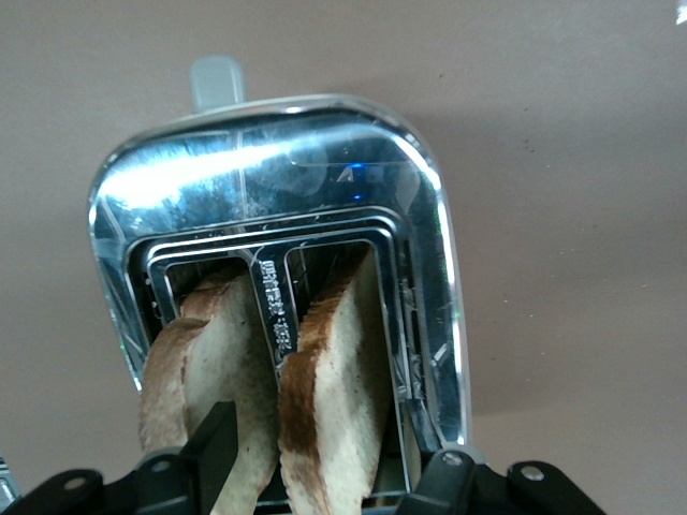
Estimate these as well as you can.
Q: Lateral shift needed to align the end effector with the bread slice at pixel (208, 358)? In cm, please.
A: left: 4.4 cm
